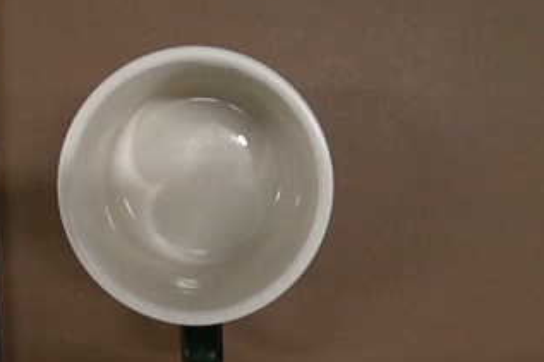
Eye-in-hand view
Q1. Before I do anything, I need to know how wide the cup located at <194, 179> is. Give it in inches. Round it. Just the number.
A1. 4

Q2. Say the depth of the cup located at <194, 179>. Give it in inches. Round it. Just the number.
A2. 12

